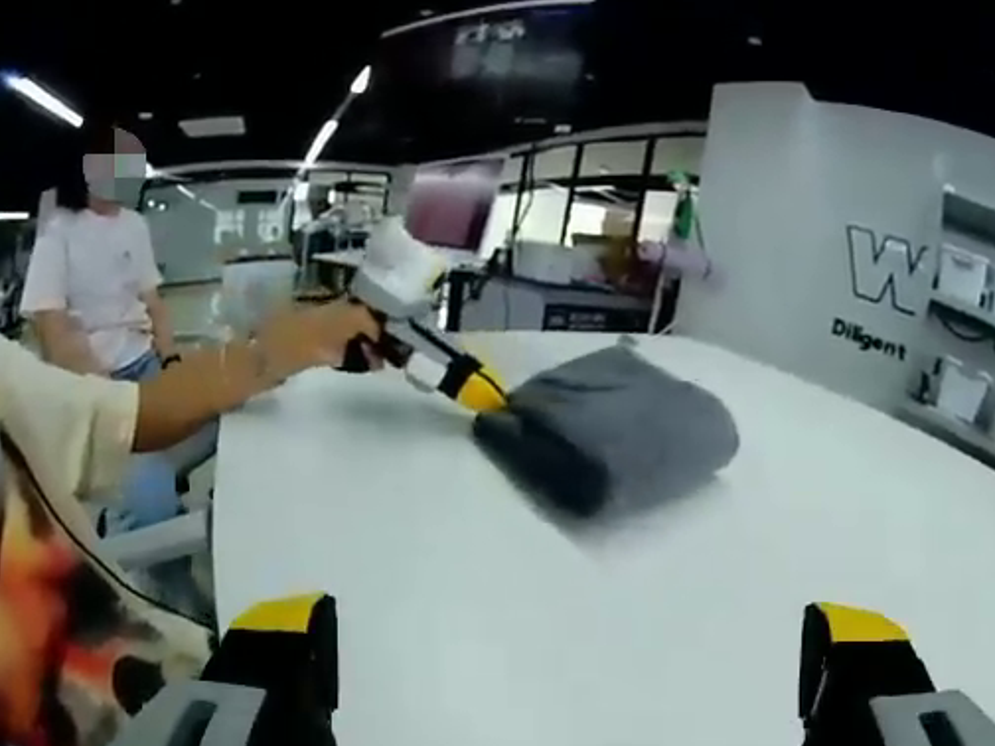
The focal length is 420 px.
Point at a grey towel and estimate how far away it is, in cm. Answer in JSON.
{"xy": [605, 431], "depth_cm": 28.6}
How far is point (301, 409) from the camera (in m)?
0.350
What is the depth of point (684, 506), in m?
0.307
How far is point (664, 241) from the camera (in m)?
2.243
